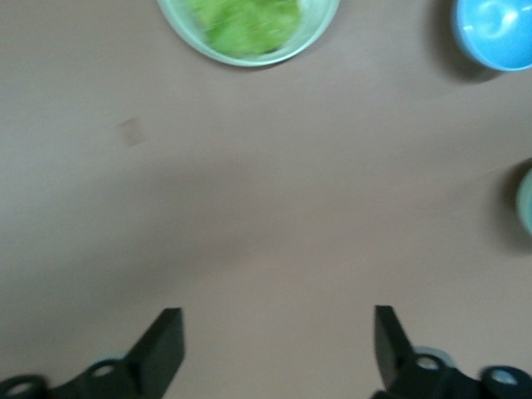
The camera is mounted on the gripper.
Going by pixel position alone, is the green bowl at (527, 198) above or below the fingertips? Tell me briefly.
In the image, the green bowl at (527, 198) is above the fingertips.
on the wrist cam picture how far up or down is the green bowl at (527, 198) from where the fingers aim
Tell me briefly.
Just 8 mm up.
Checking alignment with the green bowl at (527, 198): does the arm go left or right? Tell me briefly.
Going by the photo, right.
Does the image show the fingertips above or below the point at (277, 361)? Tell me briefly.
In the image, the fingertips are above the point at (277, 361).
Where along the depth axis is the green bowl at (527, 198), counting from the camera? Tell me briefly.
Estimated at 470 mm.
